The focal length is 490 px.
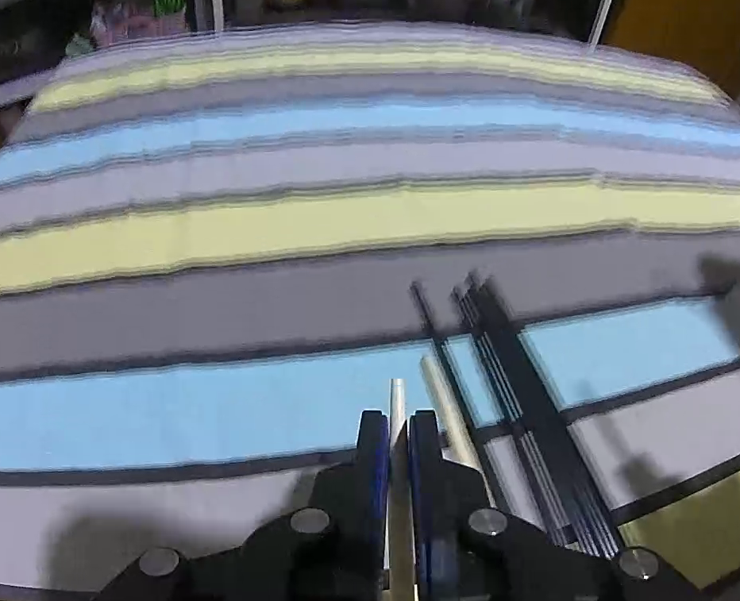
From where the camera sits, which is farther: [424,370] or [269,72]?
[269,72]

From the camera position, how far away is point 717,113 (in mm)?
425

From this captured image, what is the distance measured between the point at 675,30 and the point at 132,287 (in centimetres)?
173.9

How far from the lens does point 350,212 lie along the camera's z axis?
0.27 meters

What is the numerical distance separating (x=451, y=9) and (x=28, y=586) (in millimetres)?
1575

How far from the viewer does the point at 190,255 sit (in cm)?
24.3

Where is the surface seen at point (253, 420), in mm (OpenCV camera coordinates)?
(-48, 49, 194)

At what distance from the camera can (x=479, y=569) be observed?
0.232 ft

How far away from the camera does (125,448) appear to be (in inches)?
7.07

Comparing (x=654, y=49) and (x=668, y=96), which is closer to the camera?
(x=668, y=96)

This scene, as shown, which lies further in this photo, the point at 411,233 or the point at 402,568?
the point at 411,233

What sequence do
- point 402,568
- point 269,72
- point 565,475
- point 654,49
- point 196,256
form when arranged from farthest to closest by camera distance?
1. point 654,49
2. point 269,72
3. point 196,256
4. point 565,475
5. point 402,568

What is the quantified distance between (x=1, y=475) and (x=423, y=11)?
4.942 ft

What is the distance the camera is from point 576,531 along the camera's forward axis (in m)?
0.17

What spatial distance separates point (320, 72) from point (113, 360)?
0.928 ft

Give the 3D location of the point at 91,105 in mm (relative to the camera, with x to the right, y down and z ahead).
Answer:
(-231, -158, 331)

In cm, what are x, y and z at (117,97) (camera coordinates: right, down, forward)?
(-21.1, -16.7, 34.0)

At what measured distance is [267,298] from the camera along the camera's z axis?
0.23 meters

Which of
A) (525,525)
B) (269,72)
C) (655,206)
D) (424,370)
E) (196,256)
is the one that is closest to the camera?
(525,525)

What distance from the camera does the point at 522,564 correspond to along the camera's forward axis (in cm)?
6.7

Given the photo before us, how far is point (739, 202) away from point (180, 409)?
1.414 feet

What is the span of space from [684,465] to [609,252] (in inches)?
5.21

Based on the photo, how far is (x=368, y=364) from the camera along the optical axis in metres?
0.21
